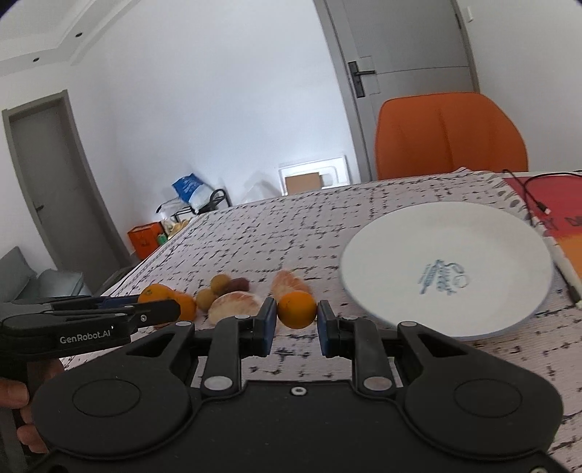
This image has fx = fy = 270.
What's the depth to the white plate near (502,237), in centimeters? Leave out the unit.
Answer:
22.6
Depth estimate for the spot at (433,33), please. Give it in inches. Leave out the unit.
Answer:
43.6
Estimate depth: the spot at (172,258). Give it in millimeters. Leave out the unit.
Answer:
462
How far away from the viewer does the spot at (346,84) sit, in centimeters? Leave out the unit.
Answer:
142.5
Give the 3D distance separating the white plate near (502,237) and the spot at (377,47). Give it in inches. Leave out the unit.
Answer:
61.2
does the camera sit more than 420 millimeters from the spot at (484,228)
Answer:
no
